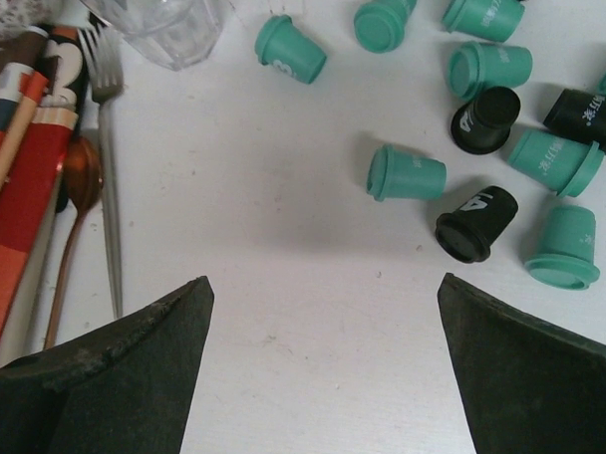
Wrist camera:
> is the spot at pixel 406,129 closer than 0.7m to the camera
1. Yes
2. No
1
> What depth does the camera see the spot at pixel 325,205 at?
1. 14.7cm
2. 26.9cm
2
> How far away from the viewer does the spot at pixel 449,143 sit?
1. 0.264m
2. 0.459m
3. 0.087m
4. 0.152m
1
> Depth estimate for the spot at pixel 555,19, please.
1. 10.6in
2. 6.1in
1
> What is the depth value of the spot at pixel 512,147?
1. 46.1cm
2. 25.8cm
2
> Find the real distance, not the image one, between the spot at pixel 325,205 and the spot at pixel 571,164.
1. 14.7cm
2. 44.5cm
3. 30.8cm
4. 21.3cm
1
